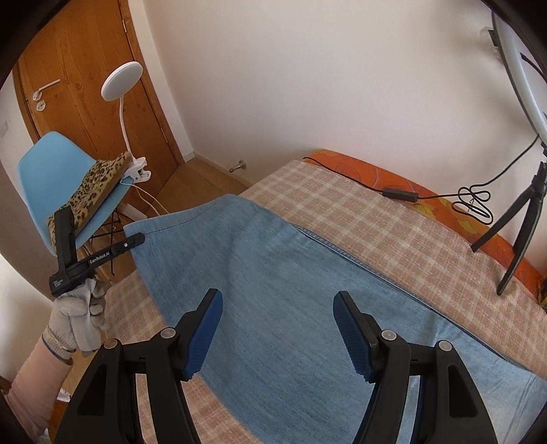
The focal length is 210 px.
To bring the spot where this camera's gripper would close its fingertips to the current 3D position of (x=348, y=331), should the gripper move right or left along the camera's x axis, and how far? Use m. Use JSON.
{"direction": "right", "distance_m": 0.031}

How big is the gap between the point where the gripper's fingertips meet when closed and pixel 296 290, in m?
0.131

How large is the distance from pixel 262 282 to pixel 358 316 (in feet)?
0.644

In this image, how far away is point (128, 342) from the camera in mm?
244

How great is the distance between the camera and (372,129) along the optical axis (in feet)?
1.192

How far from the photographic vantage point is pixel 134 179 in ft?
1.738

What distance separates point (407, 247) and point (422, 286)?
0.218ft

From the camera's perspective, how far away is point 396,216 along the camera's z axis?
30.9cm

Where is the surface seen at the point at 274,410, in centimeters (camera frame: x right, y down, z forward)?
(-0.2, 18.0, 16.4)

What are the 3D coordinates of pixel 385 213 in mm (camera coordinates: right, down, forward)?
(182, -38, 318)

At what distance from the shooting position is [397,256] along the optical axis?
26.2cm

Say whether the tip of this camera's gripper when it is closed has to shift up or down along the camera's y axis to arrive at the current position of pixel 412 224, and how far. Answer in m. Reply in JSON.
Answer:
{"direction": "up", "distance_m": 0.057}

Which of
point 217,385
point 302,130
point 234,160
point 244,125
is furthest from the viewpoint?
point 234,160

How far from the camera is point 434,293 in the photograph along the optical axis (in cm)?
21.3

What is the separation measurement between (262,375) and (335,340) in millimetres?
88

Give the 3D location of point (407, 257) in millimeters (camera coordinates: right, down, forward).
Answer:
(186, 29, 258)

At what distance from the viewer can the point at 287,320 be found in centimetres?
23.0

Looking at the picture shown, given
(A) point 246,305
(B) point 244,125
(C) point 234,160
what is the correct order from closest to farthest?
(A) point 246,305 → (B) point 244,125 → (C) point 234,160

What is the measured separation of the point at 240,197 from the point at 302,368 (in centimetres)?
31.1

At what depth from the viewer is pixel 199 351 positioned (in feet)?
0.228

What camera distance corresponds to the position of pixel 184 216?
390 millimetres

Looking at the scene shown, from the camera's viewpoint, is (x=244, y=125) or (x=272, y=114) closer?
(x=272, y=114)

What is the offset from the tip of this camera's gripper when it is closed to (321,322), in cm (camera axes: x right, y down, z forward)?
(5.0, 6.0, 9.2)

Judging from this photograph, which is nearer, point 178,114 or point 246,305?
point 246,305

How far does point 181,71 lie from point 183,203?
0.742m

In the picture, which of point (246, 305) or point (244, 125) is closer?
point (246, 305)

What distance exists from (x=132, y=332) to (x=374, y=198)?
473mm
